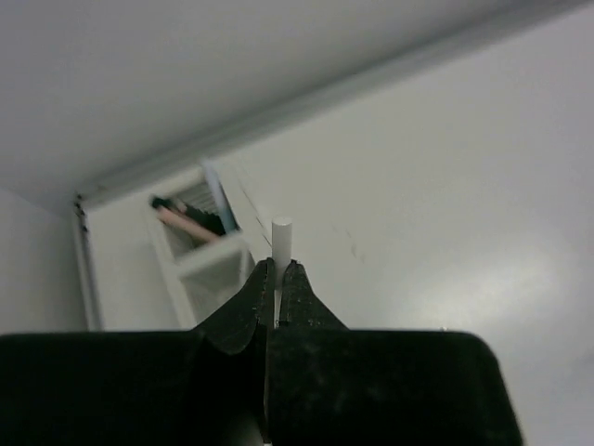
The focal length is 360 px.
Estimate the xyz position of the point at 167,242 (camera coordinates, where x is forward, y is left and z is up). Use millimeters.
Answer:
(373, 137, -19)

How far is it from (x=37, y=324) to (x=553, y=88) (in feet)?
2.619

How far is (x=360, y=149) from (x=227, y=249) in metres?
0.263

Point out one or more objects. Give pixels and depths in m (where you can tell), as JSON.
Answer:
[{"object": "dark stick", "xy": [178, 205], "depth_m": 0.387}, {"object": "pinkish stick", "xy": [187, 226], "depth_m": 0.395}, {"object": "slim white stick", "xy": [280, 237]}]

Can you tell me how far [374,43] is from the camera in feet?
1.824

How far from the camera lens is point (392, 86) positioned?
0.552 metres

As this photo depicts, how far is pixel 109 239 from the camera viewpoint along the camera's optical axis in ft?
1.747

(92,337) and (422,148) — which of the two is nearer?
(92,337)

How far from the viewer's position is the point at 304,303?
98mm

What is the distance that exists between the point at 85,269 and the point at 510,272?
591 millimetres

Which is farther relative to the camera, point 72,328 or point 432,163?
point 72,328

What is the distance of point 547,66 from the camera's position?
0.526 meters

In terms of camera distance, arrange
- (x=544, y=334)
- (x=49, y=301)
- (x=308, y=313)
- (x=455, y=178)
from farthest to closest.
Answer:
1. (x=49, y=301)
2. (x=455, y=178)
3. (x=544, y=334)
4. (x=308, y=313)

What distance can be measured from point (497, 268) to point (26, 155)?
650 mm

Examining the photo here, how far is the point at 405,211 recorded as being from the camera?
48.4 centimetres

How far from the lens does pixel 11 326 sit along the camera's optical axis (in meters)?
0.463

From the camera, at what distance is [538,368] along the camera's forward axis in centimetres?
40.1

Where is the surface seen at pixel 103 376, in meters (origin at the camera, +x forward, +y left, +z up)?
(0.032, 0.017, -0.014)
